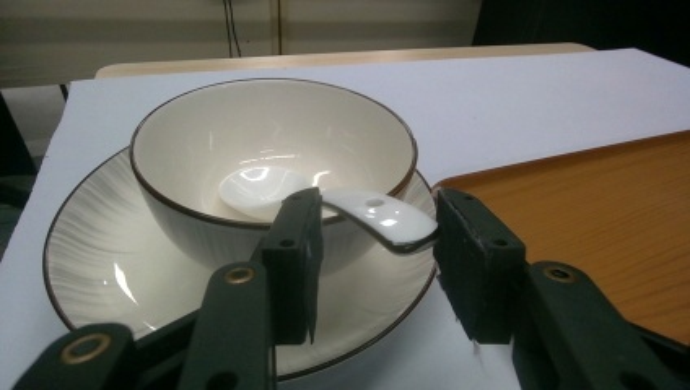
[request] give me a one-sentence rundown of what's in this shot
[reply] A dark two-fingered gripper is around the handle of a white spoon resting in a cream bowl on a matching plate, with a brown wood-look board or tray to the right on a white tabletop.
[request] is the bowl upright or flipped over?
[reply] upright
[request] camera-to-pixel (x=277, y=169) minus camera-to-spoon seen at (x=358, y=212) (m)? Number only.
[reply] 0.102
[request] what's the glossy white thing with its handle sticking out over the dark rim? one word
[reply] spoon
